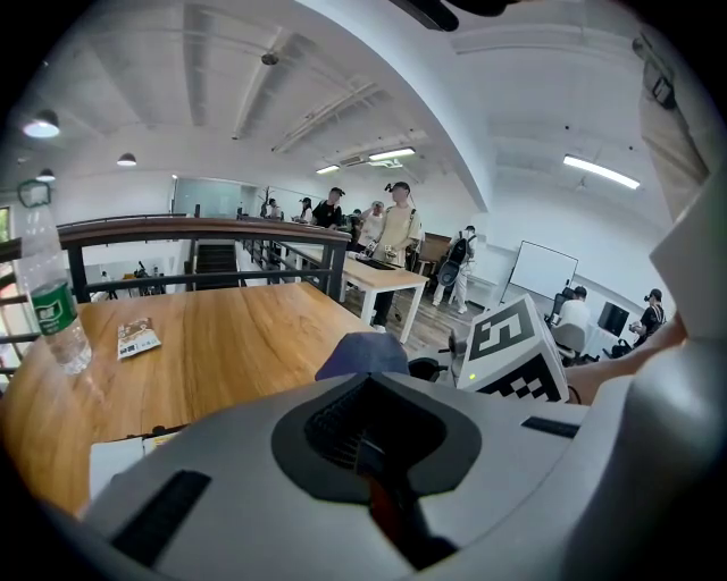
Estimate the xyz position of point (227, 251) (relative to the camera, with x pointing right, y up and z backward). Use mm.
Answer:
(-3836, 1071, -4074)

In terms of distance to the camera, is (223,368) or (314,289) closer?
(223,368)

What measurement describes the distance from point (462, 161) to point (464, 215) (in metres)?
2.211

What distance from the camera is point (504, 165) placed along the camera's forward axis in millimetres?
2489

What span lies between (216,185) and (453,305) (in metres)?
6.813

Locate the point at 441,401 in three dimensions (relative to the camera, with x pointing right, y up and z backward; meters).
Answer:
(0.035, -0.051, -0.066)

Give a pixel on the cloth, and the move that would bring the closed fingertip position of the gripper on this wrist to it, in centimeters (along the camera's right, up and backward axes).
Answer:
[360, 354], offset (-1.1, -1.3, -5.8)

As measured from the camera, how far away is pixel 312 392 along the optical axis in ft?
0.257

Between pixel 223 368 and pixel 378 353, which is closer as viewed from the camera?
pixel 378 353

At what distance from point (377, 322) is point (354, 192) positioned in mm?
4701

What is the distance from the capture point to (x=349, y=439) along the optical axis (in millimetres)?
77

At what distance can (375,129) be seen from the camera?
2.831 meters

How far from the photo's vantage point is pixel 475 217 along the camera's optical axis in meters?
3.206

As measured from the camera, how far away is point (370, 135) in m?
3.076

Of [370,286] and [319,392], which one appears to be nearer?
[319,392]

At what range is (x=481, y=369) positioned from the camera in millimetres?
92

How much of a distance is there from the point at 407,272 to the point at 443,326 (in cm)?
134.6

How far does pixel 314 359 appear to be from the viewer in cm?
34.4
